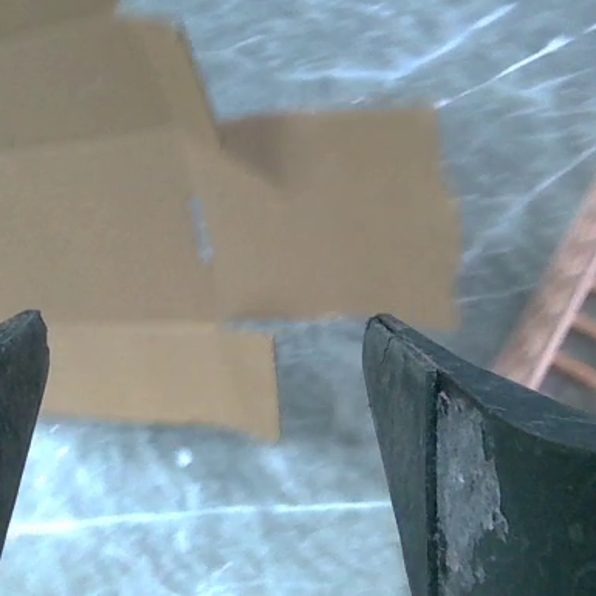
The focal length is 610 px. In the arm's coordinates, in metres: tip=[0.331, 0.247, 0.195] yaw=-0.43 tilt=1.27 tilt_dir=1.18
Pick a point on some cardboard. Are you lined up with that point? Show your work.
Cardboard: at (28, 155)
Spot straight below the gripper: (262, 401)
Offset right in the image ≈ -0.100 m
Offset up in the image ≈ 0.104 m
Image right, in the arm's axes = (cos(yaw), sin(yaw)) = (cos(-0.43), sin(-0.43)) = (0.909, -0.417)
Image up, in the arm's axes = (-sin(yaw), cos(yaw)) = (0.417, 0.909)
Move = offset right × image right + offset up × image up = -0.100 × (0.909, -0.417) + 0.104 × (0.417, 0.909) = (-0.048, 0.136) m
Goal = tip + move = (0.331, 0.247) + (-0.048, 0.136) = (0.283, 0.383) m
Distance to move = √((-0.048)² + 0.136²) = 0.144 m
Lined up (within 0.02 m)? 0.144 ≥ 0.02, so no
